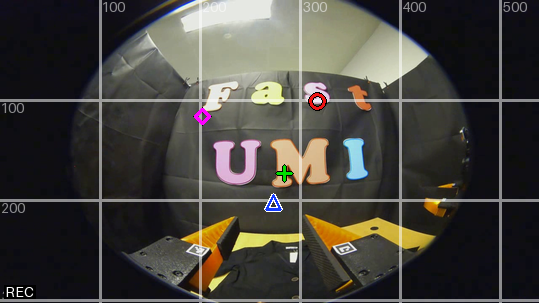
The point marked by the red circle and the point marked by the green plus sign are 57.8 cm apart.
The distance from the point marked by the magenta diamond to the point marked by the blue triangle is 80.9 cm.
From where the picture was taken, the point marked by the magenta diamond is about 85.3 cm away.
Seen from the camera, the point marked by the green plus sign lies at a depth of 71.1 cm.
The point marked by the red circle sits 79.3 cm from the camera.
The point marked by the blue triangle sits 69.3 cm from the camera.
